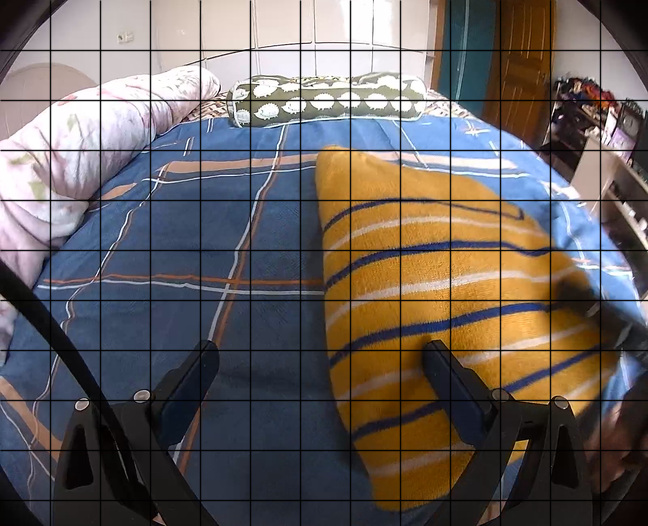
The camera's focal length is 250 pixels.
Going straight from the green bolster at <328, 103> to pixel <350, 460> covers 51.1 cm.
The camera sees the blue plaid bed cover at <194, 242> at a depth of 22.1 cm.
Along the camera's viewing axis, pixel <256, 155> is 34.9 cm out.
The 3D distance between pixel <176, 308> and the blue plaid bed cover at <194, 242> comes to 7.6 cm.
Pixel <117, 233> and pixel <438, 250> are 34.5 cm apart.
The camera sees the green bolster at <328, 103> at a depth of 39.4 cm.
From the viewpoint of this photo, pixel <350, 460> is 10.7 cm away.
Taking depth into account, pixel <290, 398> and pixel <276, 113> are 46.1 cm apart.
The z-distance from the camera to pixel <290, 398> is 13.3 cm.
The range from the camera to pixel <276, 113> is 39.5 cm.
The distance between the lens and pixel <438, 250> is 12.8 cm.
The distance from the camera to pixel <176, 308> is 17.3 cm.
